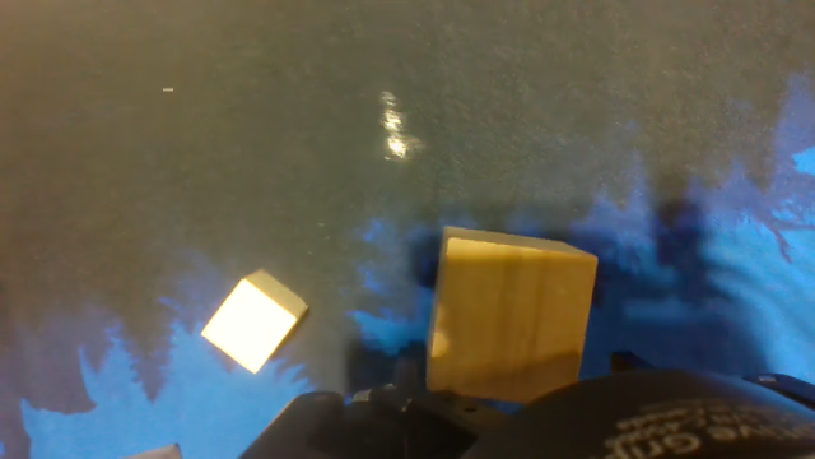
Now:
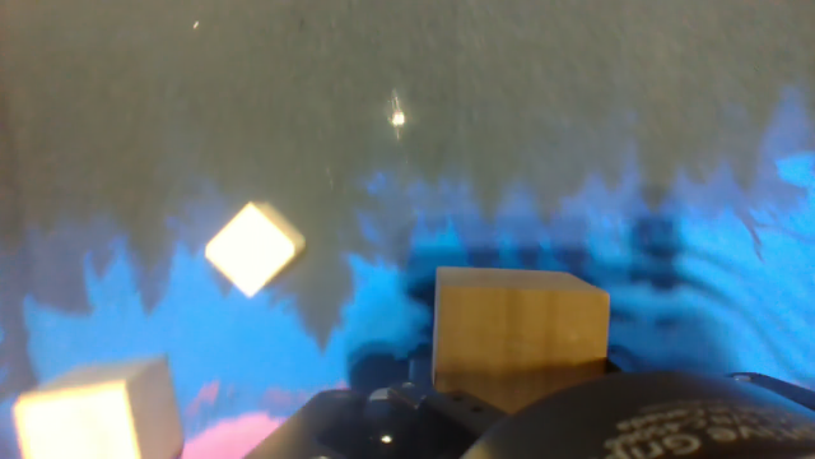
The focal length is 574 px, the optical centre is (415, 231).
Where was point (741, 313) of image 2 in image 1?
[775, 316]
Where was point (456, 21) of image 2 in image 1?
[435, 52]
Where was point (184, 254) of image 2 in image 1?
[181, 337]
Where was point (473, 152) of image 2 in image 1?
[471, 186]
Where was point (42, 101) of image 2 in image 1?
[9, 195]
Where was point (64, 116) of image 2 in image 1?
[34, 208]
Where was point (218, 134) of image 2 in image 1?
[200, 205]
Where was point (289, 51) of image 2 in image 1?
[263, 108]
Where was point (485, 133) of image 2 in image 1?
[481, 165]
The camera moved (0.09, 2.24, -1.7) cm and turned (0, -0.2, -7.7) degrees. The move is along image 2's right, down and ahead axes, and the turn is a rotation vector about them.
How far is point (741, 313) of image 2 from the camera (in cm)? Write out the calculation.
Same point in image 1: (775, 316)
Lens distortion: small
Corrected for the turn = (775, 316) rotated by (0, 0.2, 7.7) degrees = (763, 364)
Parallax in y = 364 − 313 = 51 px
Pixels from centre = 364 − 231 = 133 px
Depth = (focal length × move down − pixels from centre × move ahead) / parallax = (574 × 2.24 − 133 × (-1.7)) / 51 = (1285.76 − (-226.1)) / 51 = 1511.86 / 51 = 29.6 cm
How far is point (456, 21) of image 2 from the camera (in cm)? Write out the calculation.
Same point in image 1: (435, 52)
Lens distortion: small
Corrected for the turn = (435, 52) rotated by (0, 0.2, 7.7) degrees = (461, 56)
Parallax in y = 56 − 21 = 35 px
Pixels from centre = 56 − 231 = -175 px
Depth = (focal length × move down − pixels from centre × move ahead) / parallax = (574 × 2.24 − (-175) × (-1.7)) / 35 = (1285.76 − 297.5) / 35 = 988.26 / 35 = 28.2 cm
